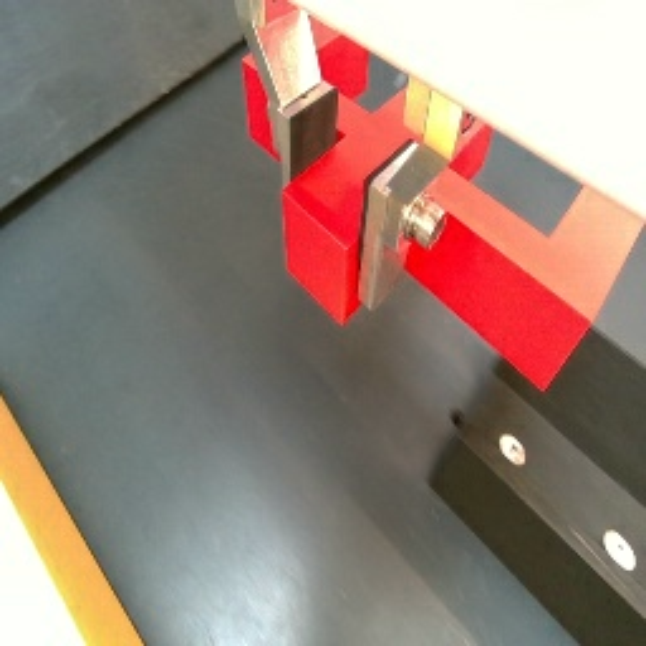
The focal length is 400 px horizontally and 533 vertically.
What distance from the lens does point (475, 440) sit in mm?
148

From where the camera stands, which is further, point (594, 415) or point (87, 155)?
point (87, 155)

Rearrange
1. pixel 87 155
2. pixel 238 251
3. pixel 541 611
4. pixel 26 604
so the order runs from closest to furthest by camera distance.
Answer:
1. pixel 26 604
2. pixel 541 611
3. pixel 238 251
4. pixel 87 155

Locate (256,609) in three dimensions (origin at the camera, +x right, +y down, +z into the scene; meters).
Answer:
(-0.025, 0.091, 0.167)

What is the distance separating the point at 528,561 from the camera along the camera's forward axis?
15.8 centimetres

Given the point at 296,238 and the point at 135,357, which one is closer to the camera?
the point at 296,238

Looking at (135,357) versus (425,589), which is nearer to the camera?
(425,589)

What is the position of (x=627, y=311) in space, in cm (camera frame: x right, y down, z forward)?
(18.3, -0.6, 23.0)

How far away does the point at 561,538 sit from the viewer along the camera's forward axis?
135mm

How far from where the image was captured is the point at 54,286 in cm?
23.4

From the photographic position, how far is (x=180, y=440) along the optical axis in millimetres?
197

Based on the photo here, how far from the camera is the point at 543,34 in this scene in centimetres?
5.8

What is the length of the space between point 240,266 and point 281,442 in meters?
0.088

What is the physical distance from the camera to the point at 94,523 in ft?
0.591

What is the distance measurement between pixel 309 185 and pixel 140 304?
13.3cm

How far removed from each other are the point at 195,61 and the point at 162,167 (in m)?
0.080

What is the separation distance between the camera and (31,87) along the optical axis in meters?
0.250

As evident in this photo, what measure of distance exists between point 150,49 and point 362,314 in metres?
0.217

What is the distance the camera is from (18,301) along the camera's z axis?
229mm

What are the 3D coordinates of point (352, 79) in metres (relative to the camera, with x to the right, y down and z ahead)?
(0.021, -0.104, 0.222)

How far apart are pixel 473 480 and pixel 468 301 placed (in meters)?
0.054

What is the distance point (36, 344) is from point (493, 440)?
9.67 inches

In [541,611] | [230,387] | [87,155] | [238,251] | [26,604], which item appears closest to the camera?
[26,604]
